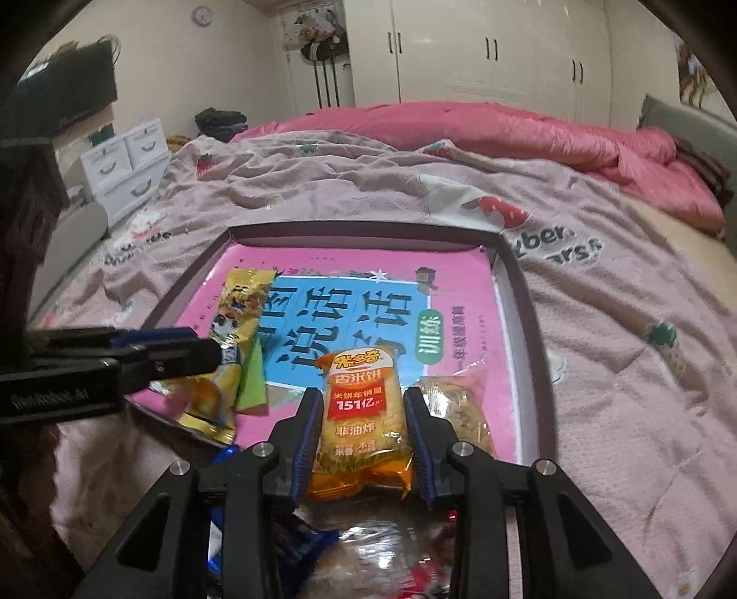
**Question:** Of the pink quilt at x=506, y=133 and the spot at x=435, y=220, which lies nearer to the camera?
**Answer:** the spot at x=435, y=220

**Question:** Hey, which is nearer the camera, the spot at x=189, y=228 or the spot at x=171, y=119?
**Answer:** the spot at x=189, y=228

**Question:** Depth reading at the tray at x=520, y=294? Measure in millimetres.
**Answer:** 196 mm

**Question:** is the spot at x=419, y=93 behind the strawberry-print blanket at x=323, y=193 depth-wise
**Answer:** yes

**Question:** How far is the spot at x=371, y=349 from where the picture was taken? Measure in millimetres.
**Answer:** 156 mm

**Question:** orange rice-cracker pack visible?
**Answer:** yes

